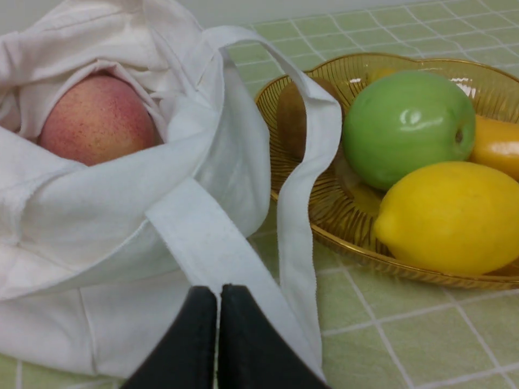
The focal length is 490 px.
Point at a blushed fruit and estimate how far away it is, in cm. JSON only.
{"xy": [98, 119], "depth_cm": 31.0}
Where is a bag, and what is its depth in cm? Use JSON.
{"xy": [22, 205], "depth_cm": 17.9}
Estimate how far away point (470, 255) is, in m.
0.249
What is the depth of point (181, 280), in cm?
23.2
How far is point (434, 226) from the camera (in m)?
0.250
